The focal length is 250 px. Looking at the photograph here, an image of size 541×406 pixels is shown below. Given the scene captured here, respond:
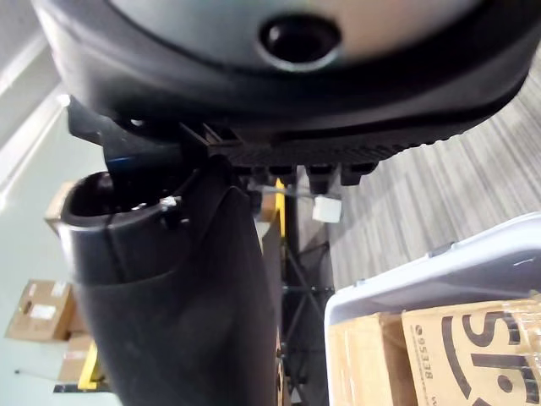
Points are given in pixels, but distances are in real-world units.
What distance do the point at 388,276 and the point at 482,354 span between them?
10.6cm

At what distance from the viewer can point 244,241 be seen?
6.8 centimetres

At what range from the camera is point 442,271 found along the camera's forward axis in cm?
21.6

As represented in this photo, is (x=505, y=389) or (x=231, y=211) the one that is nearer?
(x=231, y=211)

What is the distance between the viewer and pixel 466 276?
200mm

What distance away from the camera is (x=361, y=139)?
0.068 meters

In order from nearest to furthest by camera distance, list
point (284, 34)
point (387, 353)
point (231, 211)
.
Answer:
point (284, 34) → point (231, 211) → point (387, 353)

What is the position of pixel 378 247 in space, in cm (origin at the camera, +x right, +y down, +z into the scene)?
(47.6, 18.2, 117.9)

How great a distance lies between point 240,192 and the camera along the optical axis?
7.5cm

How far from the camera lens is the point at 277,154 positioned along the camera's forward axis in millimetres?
74

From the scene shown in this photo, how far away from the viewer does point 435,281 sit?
22.3 centimetres

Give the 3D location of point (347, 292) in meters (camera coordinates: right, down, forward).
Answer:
(0.096, 0.112, 0.340)

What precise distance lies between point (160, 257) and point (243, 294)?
0.081 ft

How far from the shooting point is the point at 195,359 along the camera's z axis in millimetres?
58

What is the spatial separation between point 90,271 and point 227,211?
0.031 metres

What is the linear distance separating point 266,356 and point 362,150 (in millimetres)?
67

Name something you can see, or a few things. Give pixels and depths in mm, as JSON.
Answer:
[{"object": "printed box", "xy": [474, 351], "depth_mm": 185}]

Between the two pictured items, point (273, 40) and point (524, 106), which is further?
point (524, 106)
